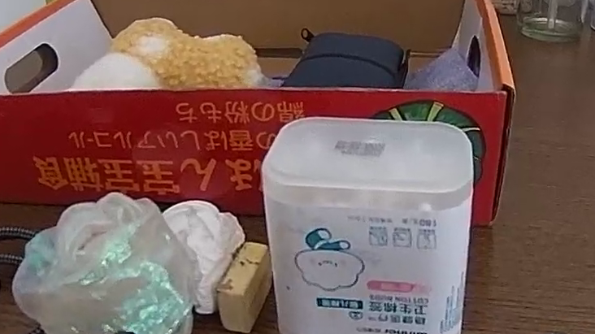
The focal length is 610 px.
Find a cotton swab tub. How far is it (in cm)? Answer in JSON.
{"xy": [366, 248], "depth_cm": 17.8}
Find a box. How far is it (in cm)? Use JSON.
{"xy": [214, 154], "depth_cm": 27.6}
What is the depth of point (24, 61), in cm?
38.2
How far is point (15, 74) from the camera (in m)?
0.373
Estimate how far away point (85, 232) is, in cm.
19.8
